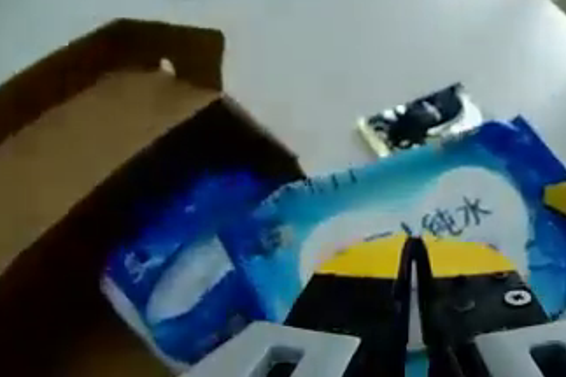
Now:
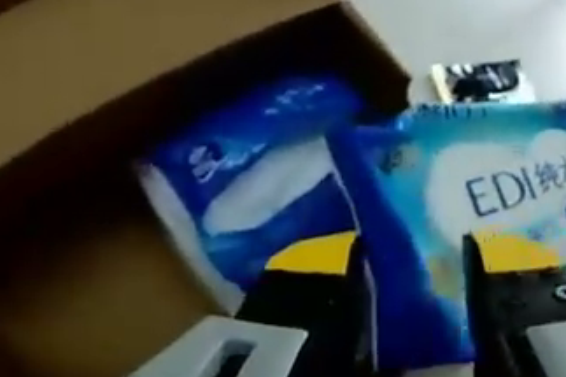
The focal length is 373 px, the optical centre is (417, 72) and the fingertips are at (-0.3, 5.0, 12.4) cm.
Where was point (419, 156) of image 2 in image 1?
[294, 235]
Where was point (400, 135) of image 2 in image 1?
[274, 218]
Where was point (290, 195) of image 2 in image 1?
[218, 276]
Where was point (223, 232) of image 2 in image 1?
[163, 320]
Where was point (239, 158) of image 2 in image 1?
[161, 258]
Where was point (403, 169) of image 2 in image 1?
[283, 248]
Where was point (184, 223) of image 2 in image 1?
[135, 317]
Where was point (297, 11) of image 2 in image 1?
[182, 118]
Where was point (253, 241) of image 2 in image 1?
[189, 322]
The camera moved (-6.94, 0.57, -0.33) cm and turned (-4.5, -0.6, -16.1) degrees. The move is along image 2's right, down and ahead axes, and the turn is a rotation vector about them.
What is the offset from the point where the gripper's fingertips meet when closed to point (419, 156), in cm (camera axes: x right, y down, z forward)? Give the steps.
In image 1: (294, 235)
Lens distortion: too large to triangulate
Estimated depth ≈ 14.0 cm
Right of the camera = (x - centre x) * depth / focal length = (419 - 417) * 14.0 / 373 = 0.1 cm
Down from the camera = (y - centre y) * depth / focal length = (156 - 72) * 14.0 / 373 = 3.2 cm
Offset = (right, down, depth) - fingertips = (0.1, 3.2, 14.0) - (-0.3, 5.0, 12.4) = (0.4, -1.8, 1.6) cm
Between the fingers? no
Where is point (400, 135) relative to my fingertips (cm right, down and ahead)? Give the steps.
In image 1: (274, 218)
Lens distortion: too large to triangulate
Estimated depth ≈ 14.2 cm
Right of the camera = (x - centre x) * depth / focal length = (400 - 417) * 14.2 / 373 = -0.6 cm
Down from the camera = (y - centre y) * depth / focal length = (135 - 72) * 14.2 / 373 = 2.4 cm
Offset = (right, down, depth) - fingertips = (-0.6, 2.4, 14.2) - (-0.3, 5.0, 12.4) = (-0.3, -2.6, 1.8) cm
Between the fingers? no
